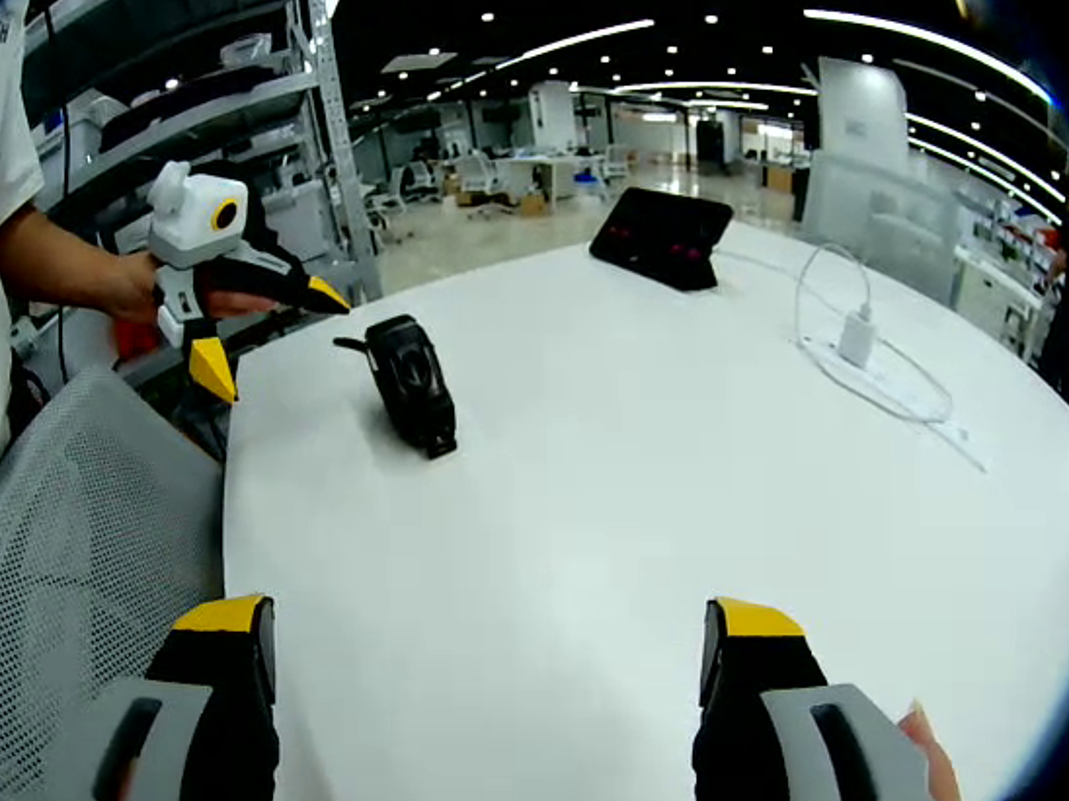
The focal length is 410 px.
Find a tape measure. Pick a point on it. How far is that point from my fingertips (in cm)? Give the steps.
Where the fingertips would meet: pixel (503, 584), depth ≈ 12.5 cm
Tape measure: pixel (410, 377), depth ≈ 29.3 cm
Ahead = object depth - fingertip depth = 29.3 - 12.5 = 16.8 cm
Right of the fingertips ≈ -6.2 cm
Down from the fingertips ≈ -7.6 cm
Total distance = √(ahead² + right² + down²) = √(16.8² + (-6.2)² + (-7.6)²) = 19.5 cm
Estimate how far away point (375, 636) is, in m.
0.182
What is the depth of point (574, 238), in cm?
305.7
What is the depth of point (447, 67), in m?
4.426
